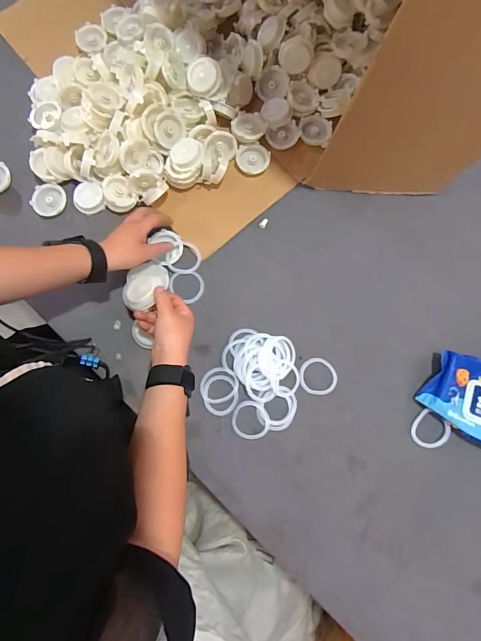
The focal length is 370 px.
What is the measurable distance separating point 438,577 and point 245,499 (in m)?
0.28

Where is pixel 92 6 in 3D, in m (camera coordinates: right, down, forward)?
(-0.305, -0.644, 0.663)

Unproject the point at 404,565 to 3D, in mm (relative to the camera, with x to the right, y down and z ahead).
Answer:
(224, 338, 583)

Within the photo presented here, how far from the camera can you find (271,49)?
1.989 feet

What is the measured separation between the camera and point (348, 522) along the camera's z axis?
0.58 m

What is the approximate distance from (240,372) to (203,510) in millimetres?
425

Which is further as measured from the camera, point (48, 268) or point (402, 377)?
point (402, 377)

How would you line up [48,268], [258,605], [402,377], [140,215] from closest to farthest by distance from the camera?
[48,268] < [140,215] < [402,377] < [258,605]

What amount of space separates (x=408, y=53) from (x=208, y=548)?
2.855 ft

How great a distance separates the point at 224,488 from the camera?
0.58m

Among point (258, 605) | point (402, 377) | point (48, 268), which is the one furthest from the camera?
point (258, 605)

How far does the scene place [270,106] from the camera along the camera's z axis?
0.63 meters

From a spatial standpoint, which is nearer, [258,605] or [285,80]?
[285,80]

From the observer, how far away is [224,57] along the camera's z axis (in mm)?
617

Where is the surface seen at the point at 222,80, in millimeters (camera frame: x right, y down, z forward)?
(-32, -392, 557)

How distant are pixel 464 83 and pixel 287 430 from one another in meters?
0.50

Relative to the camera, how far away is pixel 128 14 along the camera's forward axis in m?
0.62

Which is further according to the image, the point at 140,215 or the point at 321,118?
the point at 321,118

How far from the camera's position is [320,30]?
1.986 feet

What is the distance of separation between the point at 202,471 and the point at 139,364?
0.617 feet

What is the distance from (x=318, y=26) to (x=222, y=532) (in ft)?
3.17

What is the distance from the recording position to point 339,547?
57.0 cm

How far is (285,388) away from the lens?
59.8cm
